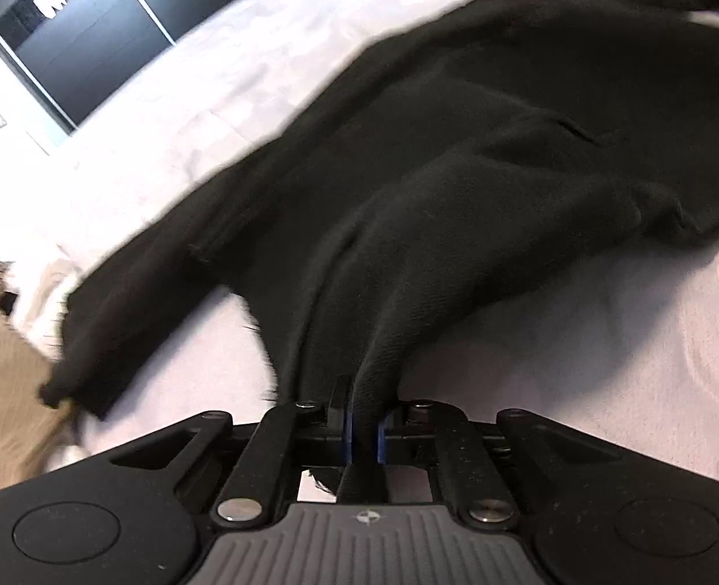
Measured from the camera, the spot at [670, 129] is 6.8 in away.
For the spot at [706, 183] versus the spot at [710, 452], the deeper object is the spot at [706, 183].
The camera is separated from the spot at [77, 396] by 9.8 in.
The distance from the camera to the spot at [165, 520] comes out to 2.2 in.
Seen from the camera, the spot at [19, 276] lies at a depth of 16.1 in.
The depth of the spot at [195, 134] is 19.7 in.
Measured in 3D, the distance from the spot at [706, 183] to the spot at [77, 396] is 16.0 in.
